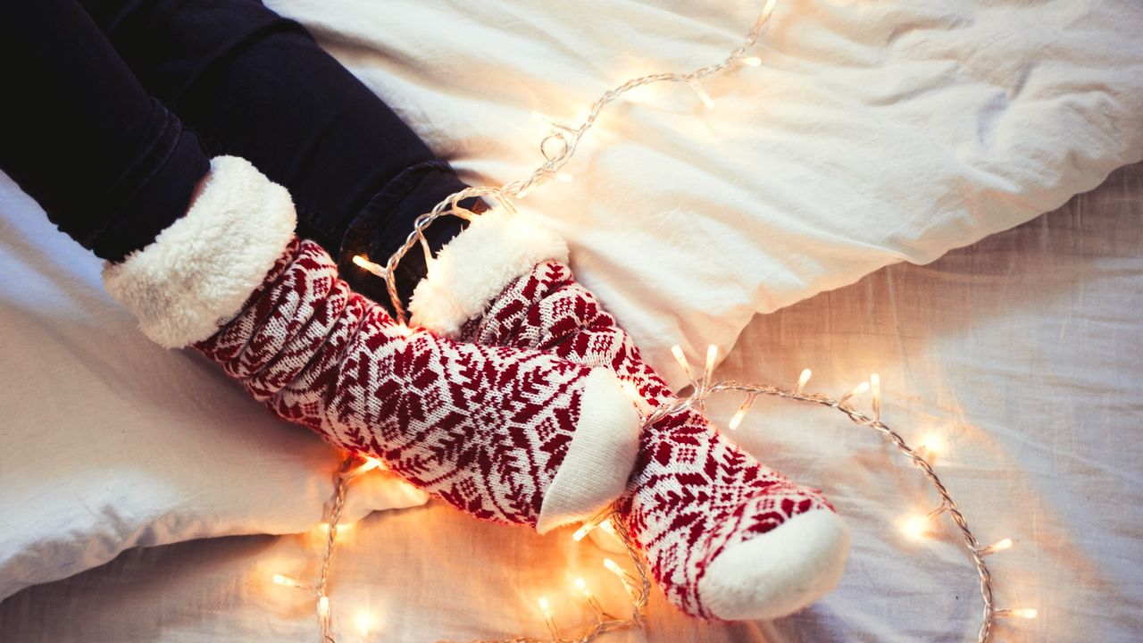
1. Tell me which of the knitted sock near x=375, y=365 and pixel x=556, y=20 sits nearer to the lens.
the knitted sock near x=375, y=365
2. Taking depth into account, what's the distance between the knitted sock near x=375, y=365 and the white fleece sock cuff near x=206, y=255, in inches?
4.8in
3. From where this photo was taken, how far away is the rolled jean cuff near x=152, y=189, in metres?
0.601m
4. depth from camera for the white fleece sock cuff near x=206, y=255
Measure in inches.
23.7in
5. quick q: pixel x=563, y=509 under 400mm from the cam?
no
